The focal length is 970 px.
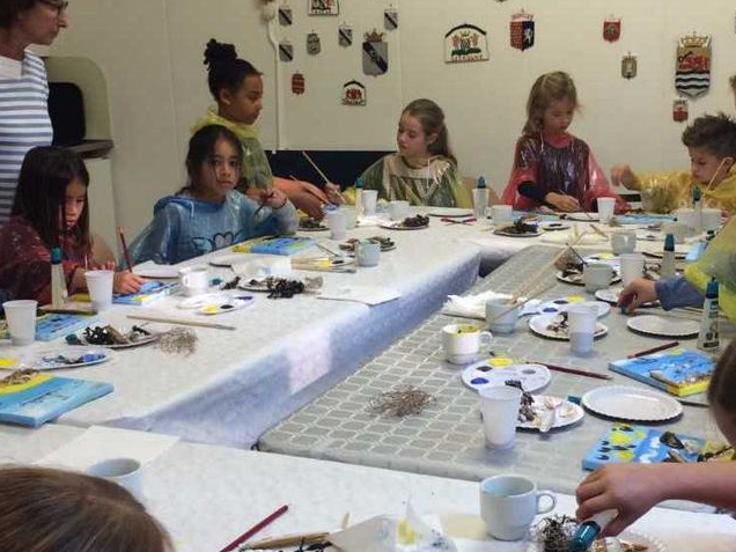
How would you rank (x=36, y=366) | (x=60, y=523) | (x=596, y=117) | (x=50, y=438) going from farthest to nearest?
(x=596, y=117), (x=36, y=366), (x=50, y=438), (x=60, y=523)

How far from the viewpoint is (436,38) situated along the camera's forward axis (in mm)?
5696

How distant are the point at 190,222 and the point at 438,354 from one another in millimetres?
1700

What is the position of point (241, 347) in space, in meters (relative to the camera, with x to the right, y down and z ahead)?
(-0.30, 0.17, 2.31)

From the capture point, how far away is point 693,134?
4327mm

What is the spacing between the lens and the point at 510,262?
10.9ft

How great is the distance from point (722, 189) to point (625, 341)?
7.38 ft

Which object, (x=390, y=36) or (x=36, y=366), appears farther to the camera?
(x=390, y=36)

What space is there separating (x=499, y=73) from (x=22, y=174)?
3.22 m

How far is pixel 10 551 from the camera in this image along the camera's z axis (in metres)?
0.80

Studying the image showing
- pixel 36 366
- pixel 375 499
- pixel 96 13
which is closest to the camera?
pixel 375 499

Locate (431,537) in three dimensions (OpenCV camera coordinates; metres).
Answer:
(0.09, 0.36, 1.31)

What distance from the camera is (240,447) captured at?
219 cm

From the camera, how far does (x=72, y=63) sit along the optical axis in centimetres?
636

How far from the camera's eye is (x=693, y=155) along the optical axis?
4378 millimetres

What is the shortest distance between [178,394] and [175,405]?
0.12 ft

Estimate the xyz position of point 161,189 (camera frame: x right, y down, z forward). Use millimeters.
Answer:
(-1351, -569, 6532)

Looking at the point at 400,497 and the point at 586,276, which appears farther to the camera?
the point at 586,276

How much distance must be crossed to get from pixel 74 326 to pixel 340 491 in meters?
1.23

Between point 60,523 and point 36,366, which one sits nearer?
point 60,523

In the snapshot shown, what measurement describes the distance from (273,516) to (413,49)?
4.65m

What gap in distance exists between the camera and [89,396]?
6.46ft

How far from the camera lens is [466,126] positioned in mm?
5747
